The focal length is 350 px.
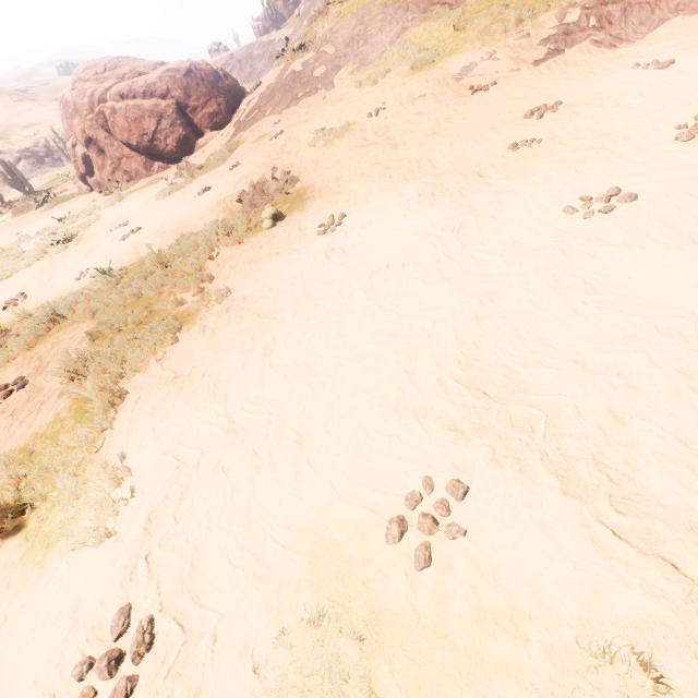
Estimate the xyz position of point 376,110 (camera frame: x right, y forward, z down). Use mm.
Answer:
(679, 8516, -5815)

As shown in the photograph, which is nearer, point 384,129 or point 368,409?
point 368,409

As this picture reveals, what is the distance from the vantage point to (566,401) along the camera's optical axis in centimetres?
252

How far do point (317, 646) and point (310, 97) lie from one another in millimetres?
14309

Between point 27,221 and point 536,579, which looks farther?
point 27,221

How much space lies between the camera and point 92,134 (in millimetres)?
16688

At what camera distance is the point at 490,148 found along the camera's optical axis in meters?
6.16

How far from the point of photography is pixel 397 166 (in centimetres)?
693

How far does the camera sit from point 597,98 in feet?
20.5

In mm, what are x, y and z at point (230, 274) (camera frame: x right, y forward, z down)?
(-2040, 6016, -1288)

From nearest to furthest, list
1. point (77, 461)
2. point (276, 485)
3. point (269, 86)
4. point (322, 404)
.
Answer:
point (276, 485) < point (322, 404) < point (77, 461) < point (269, 86)

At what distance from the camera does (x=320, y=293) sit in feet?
15.2

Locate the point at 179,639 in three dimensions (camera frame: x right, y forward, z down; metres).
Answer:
(-1.07, 2.20, 1.83)

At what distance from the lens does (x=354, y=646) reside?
6.29 feet

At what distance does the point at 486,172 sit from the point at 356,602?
600 centimetres

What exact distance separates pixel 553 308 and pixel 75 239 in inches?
546

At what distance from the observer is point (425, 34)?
34.8ft

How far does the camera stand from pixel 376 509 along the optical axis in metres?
2.41

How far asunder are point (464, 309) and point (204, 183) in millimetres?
11063

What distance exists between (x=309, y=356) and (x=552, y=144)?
17.2 ft

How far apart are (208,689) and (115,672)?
69 centimetres

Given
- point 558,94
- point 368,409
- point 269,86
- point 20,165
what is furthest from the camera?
point 20,165

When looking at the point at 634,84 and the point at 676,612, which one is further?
the point at 634,84
